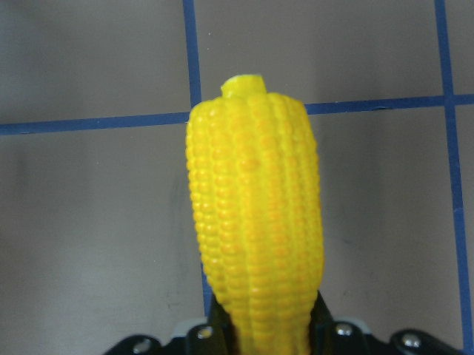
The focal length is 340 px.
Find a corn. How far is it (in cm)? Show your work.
Pixel: (250, 144)
Opposite edges: (195, 221), (320, 211)
Span in pixels = √((320 - 195)² + (221 - 211)²) = 125 px
Real span ≈ 4.7 cm
Depth = focal length × real span / span in pixels = 340 × 4.7 / 125 = 12.8 cm
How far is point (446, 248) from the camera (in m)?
0.314
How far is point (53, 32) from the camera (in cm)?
30.8
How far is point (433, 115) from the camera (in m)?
0.314
